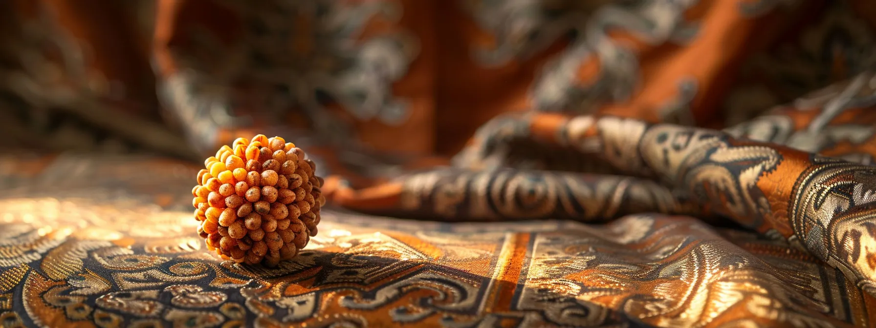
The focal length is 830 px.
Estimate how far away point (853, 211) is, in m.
0.14
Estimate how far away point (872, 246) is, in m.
0.13
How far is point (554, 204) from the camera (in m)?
0.20
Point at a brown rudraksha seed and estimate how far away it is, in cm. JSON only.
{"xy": [258, 201], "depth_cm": 13.5}
